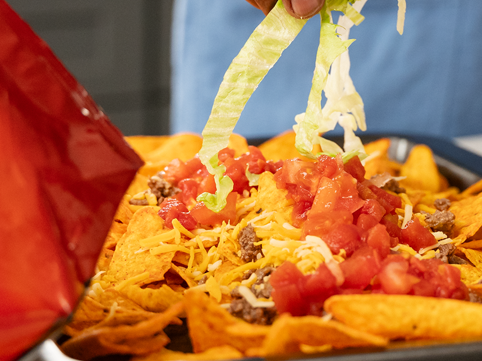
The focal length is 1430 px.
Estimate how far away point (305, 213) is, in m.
0.566
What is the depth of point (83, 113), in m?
0.509
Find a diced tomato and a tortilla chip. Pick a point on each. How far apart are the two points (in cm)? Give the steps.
Diced tomato: pixel (300, 289), depth ≈ 51.3 cm
Tortilla chip: pixel (422, 317), depth ≈ 48.8 cm
Gap across the image ≈ 4.0 cm
Depth gap = 51.3 - 48.8 = 2.5 cm
Straight-line distance = √(gap across the image² + depth gap²) = √(4.0² + 2.5²) = 4.7 cm
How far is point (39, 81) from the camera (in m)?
0.504
